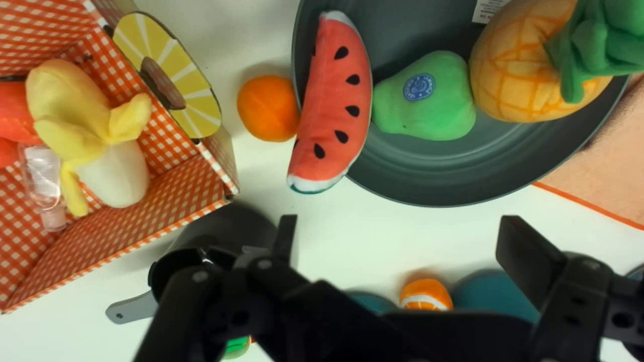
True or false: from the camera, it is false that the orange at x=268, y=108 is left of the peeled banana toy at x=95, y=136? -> true
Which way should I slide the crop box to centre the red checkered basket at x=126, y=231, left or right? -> left
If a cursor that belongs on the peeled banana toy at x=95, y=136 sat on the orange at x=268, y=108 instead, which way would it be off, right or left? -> right
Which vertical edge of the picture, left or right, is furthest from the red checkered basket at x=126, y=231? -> right
